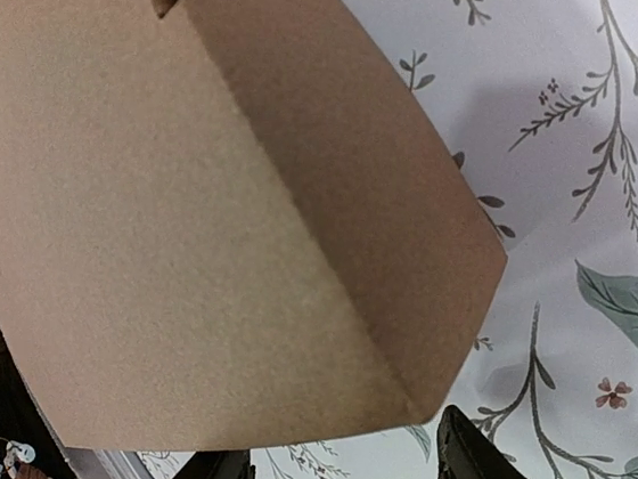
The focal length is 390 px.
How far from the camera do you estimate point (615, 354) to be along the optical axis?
0.250 ft

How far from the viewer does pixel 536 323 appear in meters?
0.087

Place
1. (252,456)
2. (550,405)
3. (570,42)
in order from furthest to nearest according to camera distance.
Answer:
1. (252,456)
2. (550,405)
3. (570,42)

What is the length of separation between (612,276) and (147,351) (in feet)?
0.346

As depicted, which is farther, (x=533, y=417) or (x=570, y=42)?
(x=533, y=417)

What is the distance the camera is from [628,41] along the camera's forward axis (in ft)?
0.192

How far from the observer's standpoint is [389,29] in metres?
0.089

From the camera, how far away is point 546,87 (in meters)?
0.073

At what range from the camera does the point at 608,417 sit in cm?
7.9

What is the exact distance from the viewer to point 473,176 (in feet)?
0.288

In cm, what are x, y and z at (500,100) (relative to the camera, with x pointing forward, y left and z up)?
(7.9, -4.2, 3.2)

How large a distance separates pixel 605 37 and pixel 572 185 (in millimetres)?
36

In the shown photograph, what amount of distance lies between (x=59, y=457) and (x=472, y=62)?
1146 mm

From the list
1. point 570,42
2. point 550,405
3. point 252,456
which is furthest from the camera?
point 252,456

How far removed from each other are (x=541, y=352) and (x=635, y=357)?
0.087 ft

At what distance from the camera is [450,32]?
0.081m

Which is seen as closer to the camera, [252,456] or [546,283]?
[546,283]

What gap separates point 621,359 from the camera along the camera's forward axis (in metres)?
0.075

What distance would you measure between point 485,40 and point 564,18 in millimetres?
20

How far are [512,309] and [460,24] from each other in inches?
2.84

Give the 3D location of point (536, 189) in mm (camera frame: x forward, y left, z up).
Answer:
(80, -50, 11)

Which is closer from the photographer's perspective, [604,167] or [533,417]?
[604,167]

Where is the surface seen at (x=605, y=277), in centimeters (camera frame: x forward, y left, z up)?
(7.5, -6.8, -1.0)
